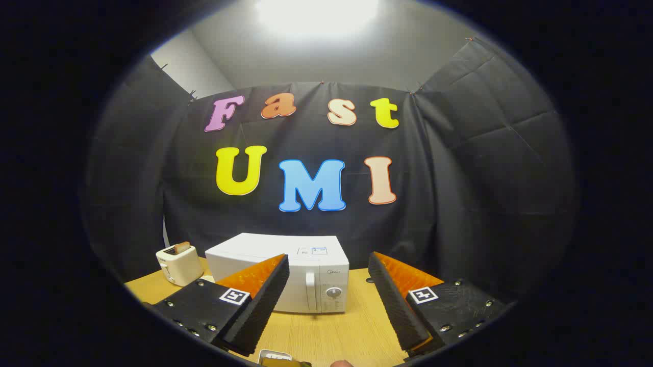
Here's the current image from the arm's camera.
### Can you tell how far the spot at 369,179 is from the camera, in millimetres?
873 millimetres

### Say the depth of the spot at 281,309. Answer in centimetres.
37.0 centimetres

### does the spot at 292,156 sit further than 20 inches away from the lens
yes

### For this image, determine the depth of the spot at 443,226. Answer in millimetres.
664 millimetres

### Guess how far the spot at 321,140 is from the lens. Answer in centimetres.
89.3 centimetres

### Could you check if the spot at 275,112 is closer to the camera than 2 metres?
yes

